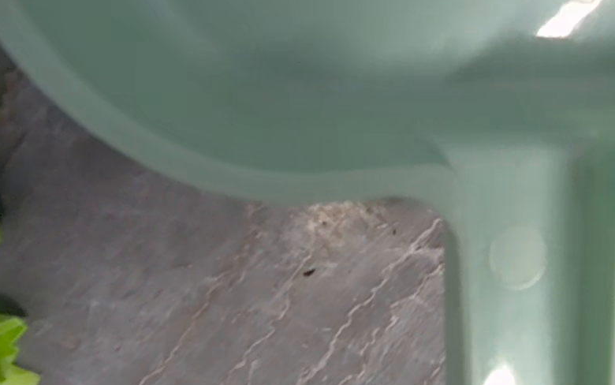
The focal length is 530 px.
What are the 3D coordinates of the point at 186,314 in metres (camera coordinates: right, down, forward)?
(-0.027, 0.028, 0.145)

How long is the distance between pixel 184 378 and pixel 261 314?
2.9cm

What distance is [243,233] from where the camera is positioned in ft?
0.434

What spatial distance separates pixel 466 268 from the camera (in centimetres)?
7.7

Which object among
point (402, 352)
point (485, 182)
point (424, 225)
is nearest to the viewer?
point (485, 182)

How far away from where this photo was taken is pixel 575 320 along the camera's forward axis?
8.2cm

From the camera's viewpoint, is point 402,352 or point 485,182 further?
point 402,352

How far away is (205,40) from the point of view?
9.9 cm

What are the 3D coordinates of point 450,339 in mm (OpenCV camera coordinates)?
(23, 22, 83)

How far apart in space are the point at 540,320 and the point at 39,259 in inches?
4.31

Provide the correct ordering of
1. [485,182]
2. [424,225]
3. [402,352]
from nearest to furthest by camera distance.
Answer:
[485,182], [424,225], [402,352]

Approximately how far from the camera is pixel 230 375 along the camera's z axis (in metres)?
0.156

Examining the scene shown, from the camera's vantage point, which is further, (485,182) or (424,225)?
(424,225)

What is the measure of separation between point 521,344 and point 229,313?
0.265ft

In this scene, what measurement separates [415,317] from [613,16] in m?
0.088

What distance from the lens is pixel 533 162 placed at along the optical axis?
0.256 ft

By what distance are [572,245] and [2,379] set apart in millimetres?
128

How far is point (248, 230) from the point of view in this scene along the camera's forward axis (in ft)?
0.432

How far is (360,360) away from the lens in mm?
153

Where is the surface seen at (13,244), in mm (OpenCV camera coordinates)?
(-60, 10, 136)

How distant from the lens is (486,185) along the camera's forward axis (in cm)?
7.9
